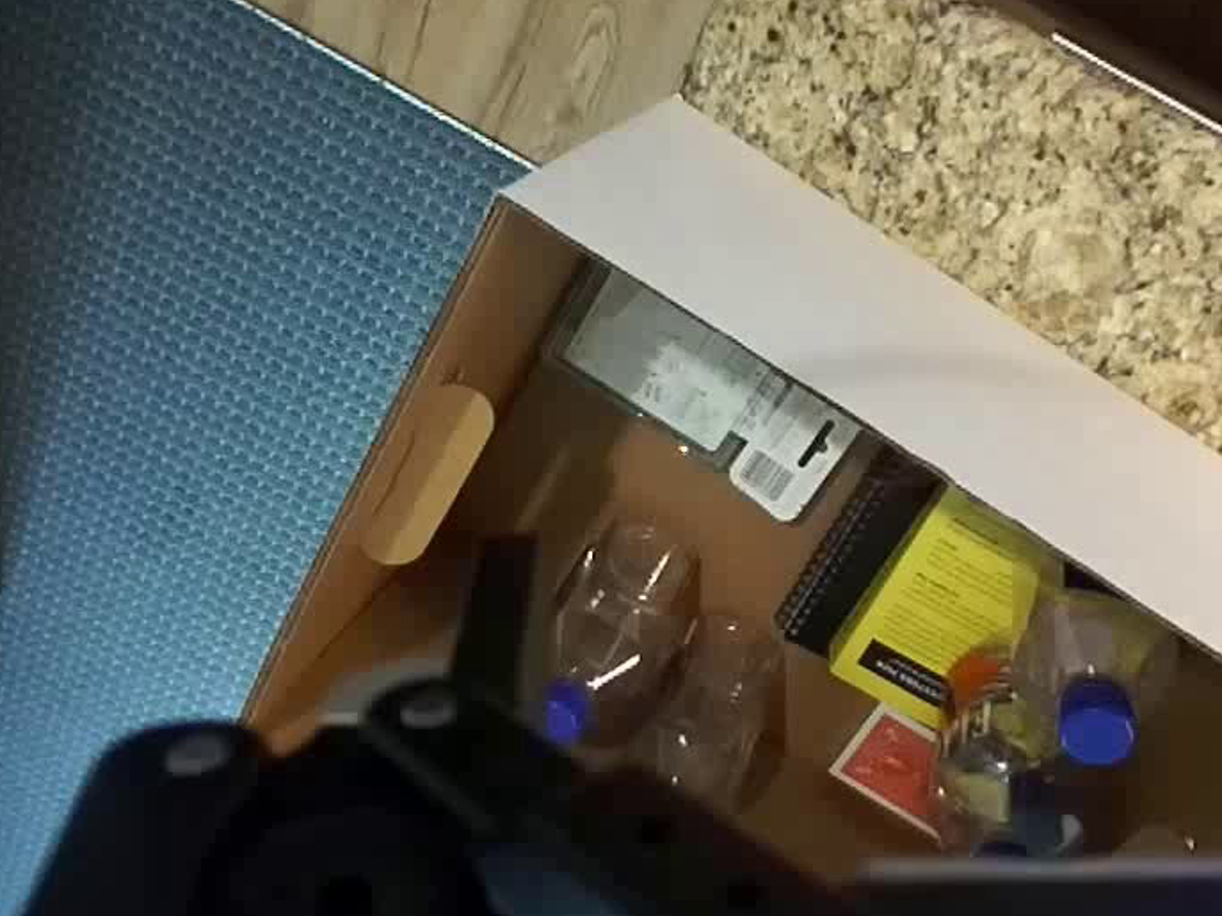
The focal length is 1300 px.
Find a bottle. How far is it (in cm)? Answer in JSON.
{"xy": [699, 740], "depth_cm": 70.1}
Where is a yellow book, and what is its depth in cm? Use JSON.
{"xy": [968, 571], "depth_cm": 70.7}
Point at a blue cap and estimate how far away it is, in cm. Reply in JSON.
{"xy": [1094, 705], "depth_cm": 52.7}
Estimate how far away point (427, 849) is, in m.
0.11
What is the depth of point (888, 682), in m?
0.74
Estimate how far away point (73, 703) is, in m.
2.24
